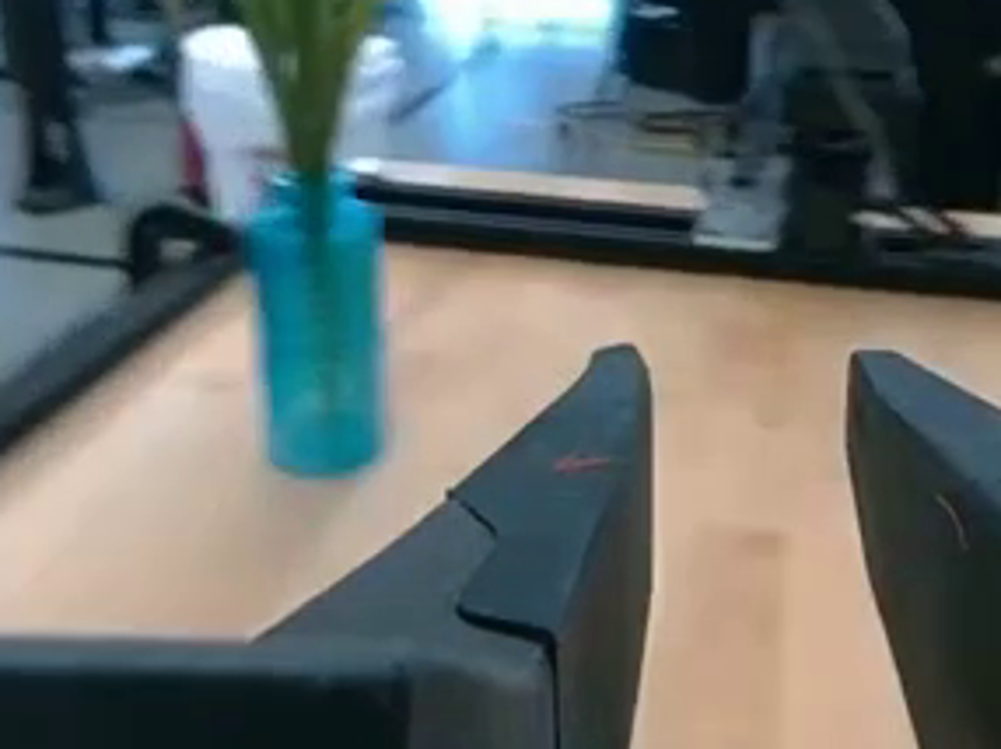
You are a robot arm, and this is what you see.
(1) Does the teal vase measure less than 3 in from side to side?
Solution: yes
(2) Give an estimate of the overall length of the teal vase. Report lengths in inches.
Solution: 5.3 in
